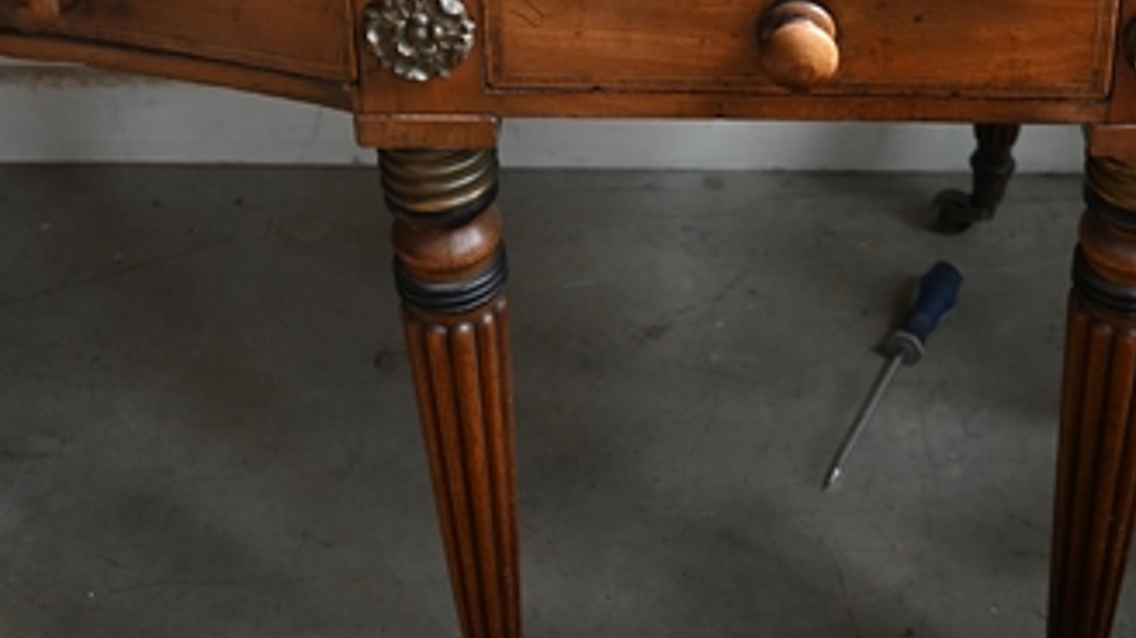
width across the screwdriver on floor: 0.03 meters
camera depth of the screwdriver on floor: 2.34 meters
